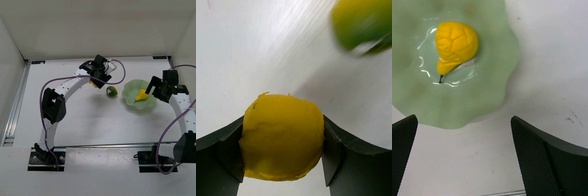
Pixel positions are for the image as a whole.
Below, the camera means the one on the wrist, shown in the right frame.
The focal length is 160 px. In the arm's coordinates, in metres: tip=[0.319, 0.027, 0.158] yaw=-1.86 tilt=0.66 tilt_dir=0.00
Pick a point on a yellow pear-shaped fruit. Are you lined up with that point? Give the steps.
Yellow pear-shaped fruit: at (456, 43)
Where the gripper would land if lowered straight down: (481, 94)
Error right in the picture ≈ -0.030 m
Error up in the picture ≈ 0.073 m
Picture right, in the arm's axes = (cos(yaw), sin(yaw)) = (cos(-1.86), sin(-1.86)) = (-0.285, -0.958)
Picture up, in the arm's axes = (-sin(yaw), cos(yaw)) = (0.958, -0.285)
Move = error right × picture right + error up × picture up = -0.030 × (-0.285, -0.958) + 0.073 × (0.958, -0.285) = (0.078, 0.008) m
Target = tip + move = (0.319, 0.027) + (0.078, 0.008) = (0.397, 0.035) m
Distance to move = √(0.078² + 0.008²) = 0.078 m
Lined up (within 0.02 m)? 0.078 ≥ 0.02, so no
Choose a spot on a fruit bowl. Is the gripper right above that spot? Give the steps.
Fruit bowl: at (393, 81)
Where the gripper would land if lowered straight down: (481, 94)
Error right in the picture ≈ -0.146 m
Error up in the picture ≈ 0.016 m
Picture right, in the arm's axes = (cos(yaw), sin(yaw)) = (cos(-1.86), sin(-1.86)) = (-0.285, -0.958)
Picture up, in the arm's axes = (-sin(yaw), cos(yaw)) = (0.958, -0.285)
Move = error right × picture right + error up × picture up = -0.146 × (-0.285, -0.958) + 0.016 × (0.958, -0.285) = (0.057, 0.135) m
Target = tip + move = (0.319, 0.027) + (0.057, 0.135) = (0.376, 0.162) m
Distance to move = √(0.057² + 0.135²) = 0.147 m
Lined up (within 0.02 m)? 0.147 ≥ 0.02, so no
